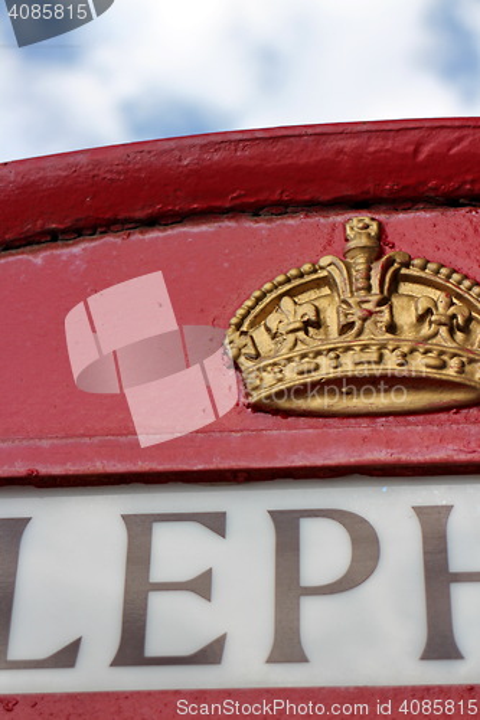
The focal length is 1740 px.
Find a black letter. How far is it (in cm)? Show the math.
Position in the image: (144, 586)
Opposite edges: (154, 664), (166, 513)
Size in the image = √((166 - 154)² + (664 - 513)²) = 151 px
True size ≈ 6.3 cm
Distance = focal length · true size / size in the image = 1740 · 6.3 / 151 = 72.6 cm
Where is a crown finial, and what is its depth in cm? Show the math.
Position in the image: (362, 251)
Opposite edges: (362, 218), (362, 294)
Size in the image = 294 - 218 = 76 px
True size ≈ 3.4 cm
Distance = focal length · true size / size in the image = 1740 · 3.4 / 76 = 77.8 cm
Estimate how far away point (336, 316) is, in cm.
76.4
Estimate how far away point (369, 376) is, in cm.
74.0
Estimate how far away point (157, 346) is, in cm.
77.5
